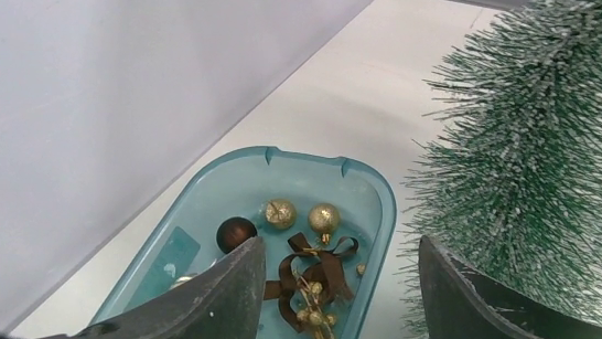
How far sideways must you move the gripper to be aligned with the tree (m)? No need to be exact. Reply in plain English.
Estimate: 0.08m right.
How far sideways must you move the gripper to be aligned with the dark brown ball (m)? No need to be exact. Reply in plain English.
Estimate: 0.13m left.
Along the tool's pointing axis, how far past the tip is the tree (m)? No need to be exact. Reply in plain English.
Approximately 0.05m.
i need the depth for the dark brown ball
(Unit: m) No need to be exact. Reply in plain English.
Looks like 0.50m.
